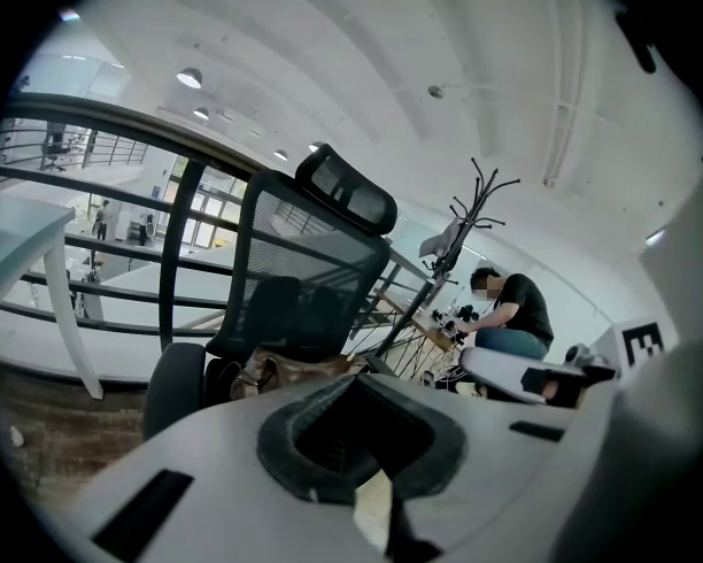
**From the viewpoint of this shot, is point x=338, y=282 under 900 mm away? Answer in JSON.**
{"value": true}

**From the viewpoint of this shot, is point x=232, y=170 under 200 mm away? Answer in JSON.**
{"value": false}

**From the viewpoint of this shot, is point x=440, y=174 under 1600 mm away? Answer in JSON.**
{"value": false}

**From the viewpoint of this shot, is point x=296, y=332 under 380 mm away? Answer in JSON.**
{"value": false}

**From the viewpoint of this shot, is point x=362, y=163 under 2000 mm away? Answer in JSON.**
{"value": false}

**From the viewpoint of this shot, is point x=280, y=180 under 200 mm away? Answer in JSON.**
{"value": false}

